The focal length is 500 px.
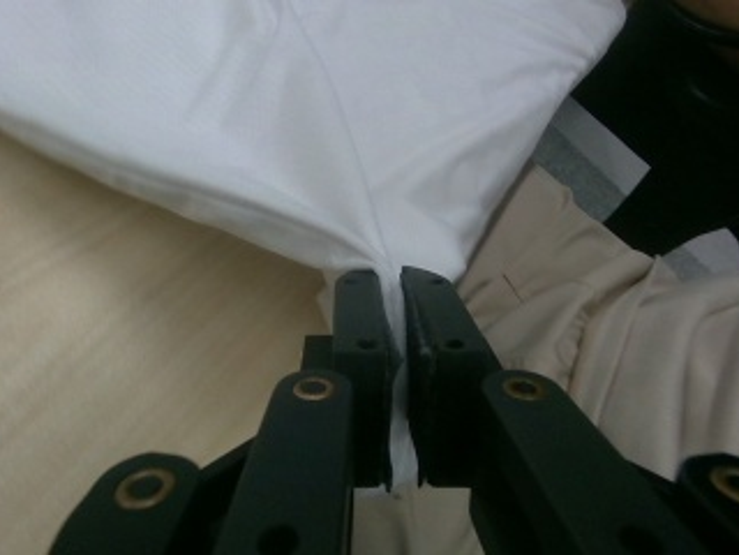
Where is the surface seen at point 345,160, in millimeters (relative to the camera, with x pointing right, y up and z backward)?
(-9, 39, -170)

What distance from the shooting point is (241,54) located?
0.651ft

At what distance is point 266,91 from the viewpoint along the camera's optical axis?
19.3 cm

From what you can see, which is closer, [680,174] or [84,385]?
[84,385]

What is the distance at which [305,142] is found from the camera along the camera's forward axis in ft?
0.583

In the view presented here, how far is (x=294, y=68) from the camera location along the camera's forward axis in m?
0.201

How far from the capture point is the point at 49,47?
0.161m

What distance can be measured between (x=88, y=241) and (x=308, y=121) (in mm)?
86

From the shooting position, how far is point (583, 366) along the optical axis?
298 millimetres

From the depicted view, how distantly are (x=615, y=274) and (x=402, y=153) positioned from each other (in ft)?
0.715

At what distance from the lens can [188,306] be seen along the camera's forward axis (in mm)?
154

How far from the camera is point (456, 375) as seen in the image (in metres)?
0.080

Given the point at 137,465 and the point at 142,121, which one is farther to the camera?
the point at 142,121

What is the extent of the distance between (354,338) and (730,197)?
0.462 m

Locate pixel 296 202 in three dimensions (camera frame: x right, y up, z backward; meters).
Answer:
(-0.022, 0.022, -0.146)

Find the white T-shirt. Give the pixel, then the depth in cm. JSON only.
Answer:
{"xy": [287, 114], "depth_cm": 18.7}

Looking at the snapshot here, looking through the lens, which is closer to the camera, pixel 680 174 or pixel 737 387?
pixel 737 387
